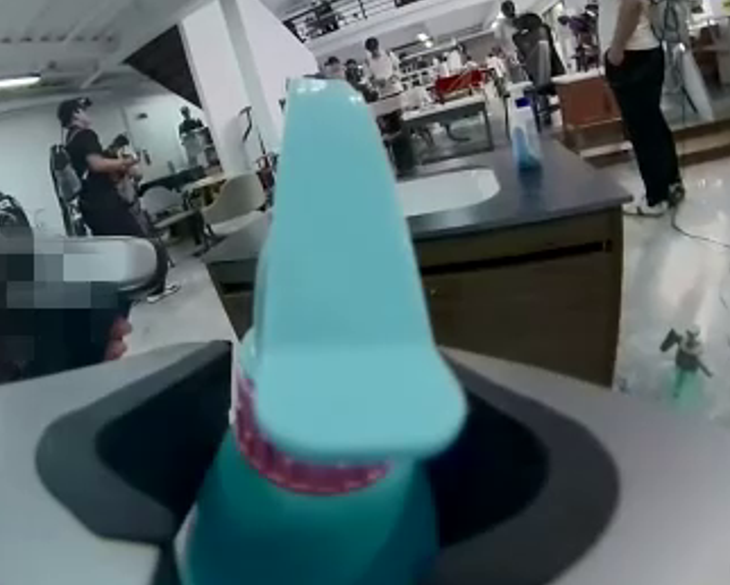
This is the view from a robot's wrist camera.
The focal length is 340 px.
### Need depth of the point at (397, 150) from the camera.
I'd say 0.864 meters.

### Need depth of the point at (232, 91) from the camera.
I'd say 3.595 meters.

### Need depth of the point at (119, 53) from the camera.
I'd say 2.955 meters.

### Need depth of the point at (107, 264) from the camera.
I'd say 0.142 meters.

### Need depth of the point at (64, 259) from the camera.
I'd say 0.130 meters.

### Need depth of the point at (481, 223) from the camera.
I'd say 0.515 meters.

